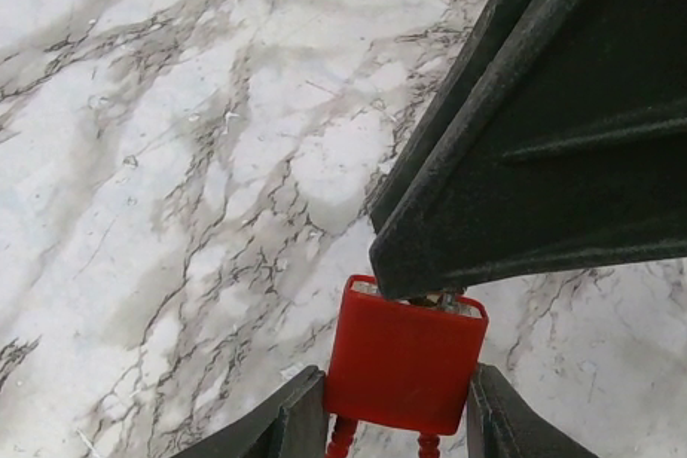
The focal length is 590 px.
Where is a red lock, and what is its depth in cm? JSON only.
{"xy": [405, 359], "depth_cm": 13.1}
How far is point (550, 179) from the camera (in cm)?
10.9
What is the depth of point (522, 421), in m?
0.10
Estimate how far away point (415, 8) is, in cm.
36.5
